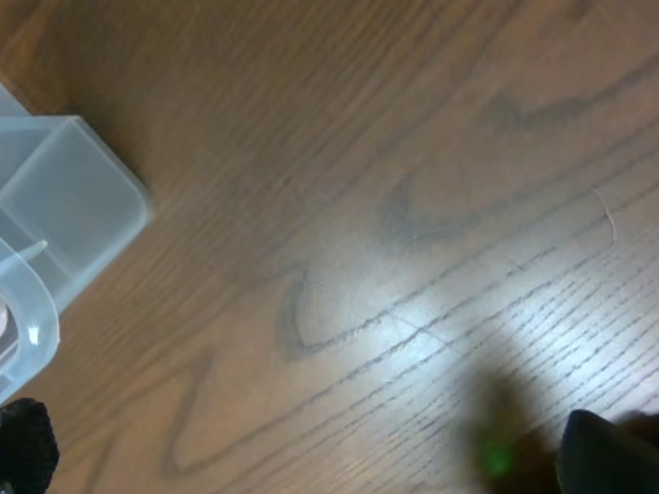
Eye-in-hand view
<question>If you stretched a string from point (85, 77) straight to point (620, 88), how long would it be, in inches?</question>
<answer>10.2 inches.</answer>
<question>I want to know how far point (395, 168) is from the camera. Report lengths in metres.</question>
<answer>0.269 metres.</answer>
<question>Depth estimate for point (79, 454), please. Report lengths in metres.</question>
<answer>0.364 metres.</answer>
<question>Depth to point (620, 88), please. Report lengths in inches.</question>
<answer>9.7 inches.</answer>
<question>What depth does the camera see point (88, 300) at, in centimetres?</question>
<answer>31.8 centimetres.</answer>
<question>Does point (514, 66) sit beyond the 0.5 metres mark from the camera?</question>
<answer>No.</answer>
